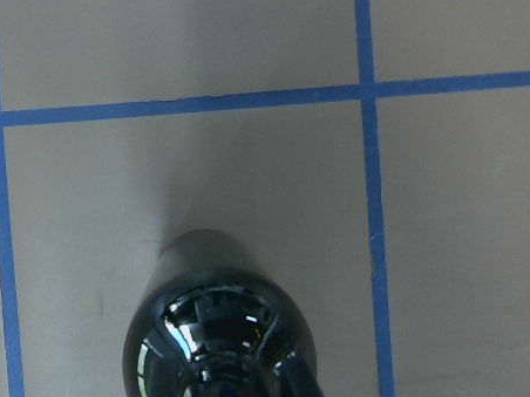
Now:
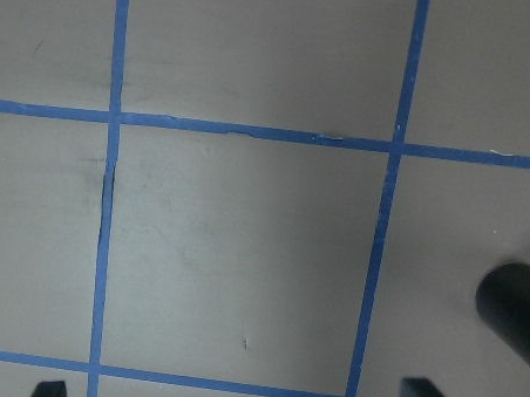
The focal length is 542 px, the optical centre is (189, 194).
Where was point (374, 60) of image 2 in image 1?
out of view
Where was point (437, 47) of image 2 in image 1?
out of view
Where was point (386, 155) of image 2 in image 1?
out of view
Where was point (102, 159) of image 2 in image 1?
out of view
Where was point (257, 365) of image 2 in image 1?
out of view
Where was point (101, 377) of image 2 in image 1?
out of view
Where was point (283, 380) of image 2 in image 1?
out of view
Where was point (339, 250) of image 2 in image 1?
out of view
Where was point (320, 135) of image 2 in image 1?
out of view
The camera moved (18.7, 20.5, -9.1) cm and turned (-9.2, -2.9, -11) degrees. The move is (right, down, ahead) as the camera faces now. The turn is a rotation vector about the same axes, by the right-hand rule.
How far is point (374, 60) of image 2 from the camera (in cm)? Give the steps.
Same point in image 1: out of view, so can't triangulate
Estimated depth ≈ 44.5 cm
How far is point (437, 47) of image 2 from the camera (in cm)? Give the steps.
Same point in image 1: out of view, so can't triangulate
Estimated depth ≈ 44.0 cm
